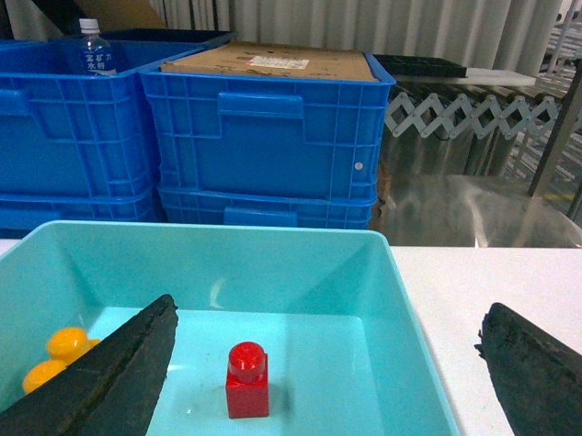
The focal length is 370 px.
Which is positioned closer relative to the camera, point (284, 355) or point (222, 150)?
point (284, 355)

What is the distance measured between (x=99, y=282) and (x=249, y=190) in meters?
0.227

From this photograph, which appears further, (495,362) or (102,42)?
(102,42)

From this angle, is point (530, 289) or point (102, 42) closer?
point (530, 289)

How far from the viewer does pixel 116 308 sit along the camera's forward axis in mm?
386

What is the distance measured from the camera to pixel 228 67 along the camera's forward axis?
561 mm

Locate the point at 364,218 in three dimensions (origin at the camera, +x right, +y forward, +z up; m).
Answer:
(0.106, 0.529, -0.002)

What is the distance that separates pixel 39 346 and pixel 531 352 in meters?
0.378

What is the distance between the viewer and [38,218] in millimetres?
503

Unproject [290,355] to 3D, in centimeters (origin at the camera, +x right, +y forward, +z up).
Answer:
(-0.1, 33.9, -12.9)

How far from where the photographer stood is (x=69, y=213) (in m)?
0.509

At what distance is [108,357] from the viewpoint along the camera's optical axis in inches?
2.89

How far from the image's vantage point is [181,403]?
0.970 feet

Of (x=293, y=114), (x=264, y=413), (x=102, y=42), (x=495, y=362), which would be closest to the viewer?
(x=495, y=362)

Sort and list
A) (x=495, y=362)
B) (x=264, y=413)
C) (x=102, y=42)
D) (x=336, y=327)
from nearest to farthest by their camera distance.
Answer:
(x=495, y=362), (x=264, y=413), (x=336, y=327), (x=102, y=42)

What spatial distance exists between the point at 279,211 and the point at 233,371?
0.282 m

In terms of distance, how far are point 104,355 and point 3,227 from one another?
56.3 cm

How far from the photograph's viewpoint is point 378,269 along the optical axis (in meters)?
0.342

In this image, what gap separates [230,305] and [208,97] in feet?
0.849

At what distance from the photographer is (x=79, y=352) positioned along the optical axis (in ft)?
0.904

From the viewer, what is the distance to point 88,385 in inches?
2.60

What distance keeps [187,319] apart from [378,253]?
8.00 inches

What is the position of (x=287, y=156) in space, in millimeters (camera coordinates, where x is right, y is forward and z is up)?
(-5, 495, 82)
